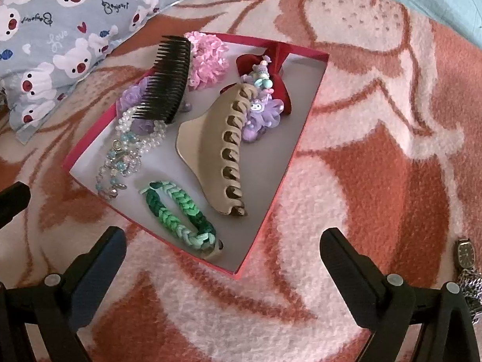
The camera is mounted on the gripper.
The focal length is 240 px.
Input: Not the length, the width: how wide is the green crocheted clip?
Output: Just about 30 millimeters.
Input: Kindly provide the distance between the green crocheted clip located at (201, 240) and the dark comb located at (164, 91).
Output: The distance is about 164 millimeters.
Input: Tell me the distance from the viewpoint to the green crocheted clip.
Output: 171 millimeters.
